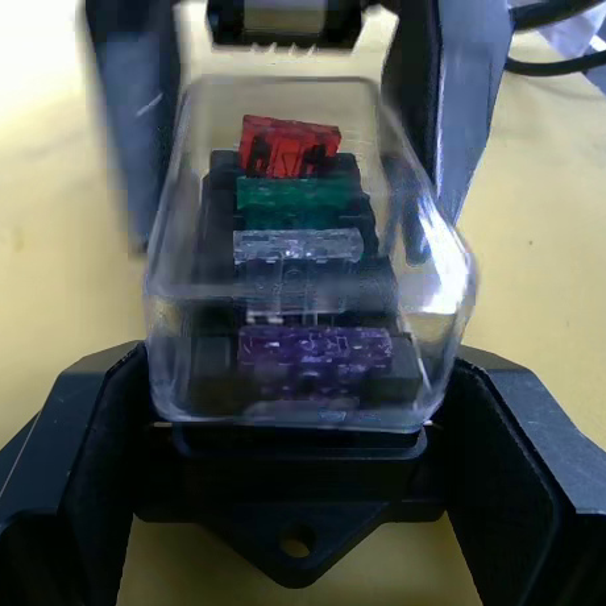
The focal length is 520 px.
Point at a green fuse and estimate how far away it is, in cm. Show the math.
Pixel: (275, 204)
Endpoints: (237, 203), (348, 203)
Size in the image = 348 − 237 = 111 px
Physical size ≈ 1.8 cm
Depth = focal length × physical size ÷ size in the image = 520 × 1.8 ÷ 111 = 8.4 cm
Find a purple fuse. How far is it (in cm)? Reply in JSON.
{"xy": [299, 362], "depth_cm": 6.9}
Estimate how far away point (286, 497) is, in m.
0.08
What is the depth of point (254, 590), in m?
0.08
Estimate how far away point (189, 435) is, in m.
0.07
